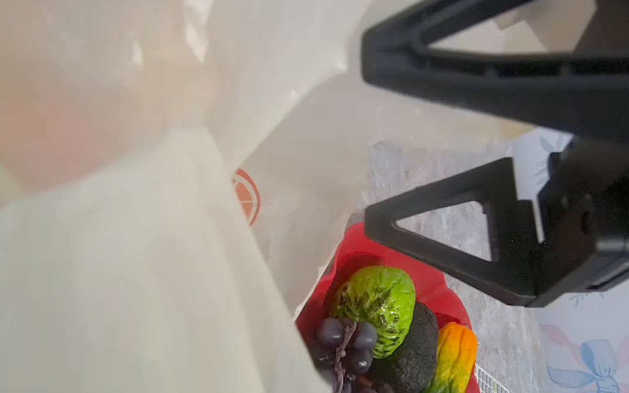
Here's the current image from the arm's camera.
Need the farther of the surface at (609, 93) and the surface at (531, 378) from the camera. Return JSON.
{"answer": "surface at (531, 378)"}
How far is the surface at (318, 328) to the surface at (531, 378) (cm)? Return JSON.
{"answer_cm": 52.3}
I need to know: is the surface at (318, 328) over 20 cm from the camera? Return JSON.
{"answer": true}
